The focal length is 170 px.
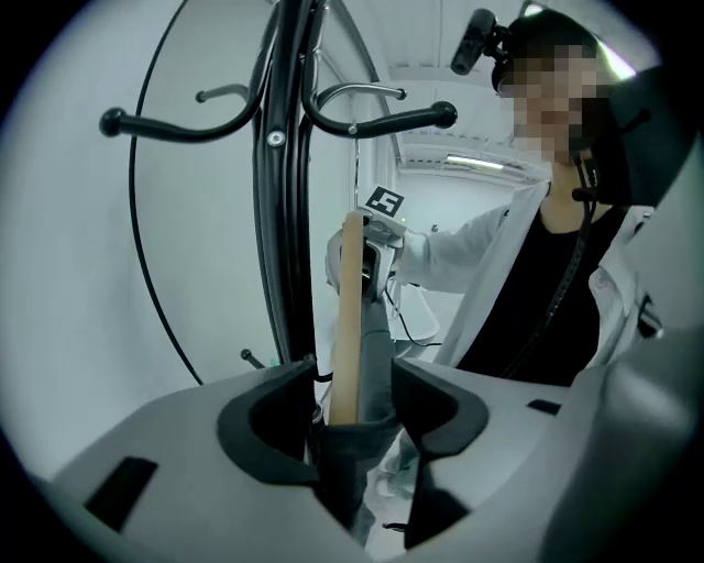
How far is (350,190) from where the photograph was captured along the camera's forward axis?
1630 millimetres

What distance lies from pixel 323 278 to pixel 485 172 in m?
5.20

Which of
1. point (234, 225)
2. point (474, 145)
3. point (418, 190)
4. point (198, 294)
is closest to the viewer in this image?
point (198, 294)

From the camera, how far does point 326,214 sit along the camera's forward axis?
123.7 centimetres

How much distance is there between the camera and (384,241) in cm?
29.0

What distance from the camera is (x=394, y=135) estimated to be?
250.2cm

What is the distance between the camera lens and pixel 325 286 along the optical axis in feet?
4.56

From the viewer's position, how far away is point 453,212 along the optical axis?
4.26 m

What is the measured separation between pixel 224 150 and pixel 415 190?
5.18 meters

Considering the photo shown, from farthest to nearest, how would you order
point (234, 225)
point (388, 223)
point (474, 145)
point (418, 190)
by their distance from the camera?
point (418, 190) > point (474, 145) > point (234, 225) > point (388, 223)

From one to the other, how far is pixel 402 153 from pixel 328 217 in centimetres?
340.8

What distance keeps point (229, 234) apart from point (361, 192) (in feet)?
4.52

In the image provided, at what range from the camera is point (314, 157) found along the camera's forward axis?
941 millimetres

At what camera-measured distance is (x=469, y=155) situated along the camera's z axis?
257.2 cm

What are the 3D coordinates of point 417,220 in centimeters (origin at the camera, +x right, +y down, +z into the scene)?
(197.0, -186.0, 470.6)

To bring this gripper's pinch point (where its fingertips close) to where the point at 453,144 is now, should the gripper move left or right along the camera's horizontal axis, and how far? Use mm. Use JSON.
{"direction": "right", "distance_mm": 1969}

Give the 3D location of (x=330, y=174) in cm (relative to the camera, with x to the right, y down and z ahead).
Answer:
(-17.7, -85.5, 118.2)

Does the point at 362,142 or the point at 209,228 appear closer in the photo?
the point at 209,228

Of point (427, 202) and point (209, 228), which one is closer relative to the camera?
point (209, 228)

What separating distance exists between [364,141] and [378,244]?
1717mm

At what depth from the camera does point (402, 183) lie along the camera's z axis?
449.9 cm

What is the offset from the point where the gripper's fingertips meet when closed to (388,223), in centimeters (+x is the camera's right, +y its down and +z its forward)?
(5.6, -15.5, 17.0)

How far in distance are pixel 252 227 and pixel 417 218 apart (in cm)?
500.7

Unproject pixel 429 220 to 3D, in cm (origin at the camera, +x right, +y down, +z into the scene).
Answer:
(231.3, -184.0, 458.1)

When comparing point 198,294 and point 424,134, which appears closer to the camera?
point 198,294

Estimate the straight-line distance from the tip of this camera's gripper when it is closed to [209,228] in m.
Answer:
0.65
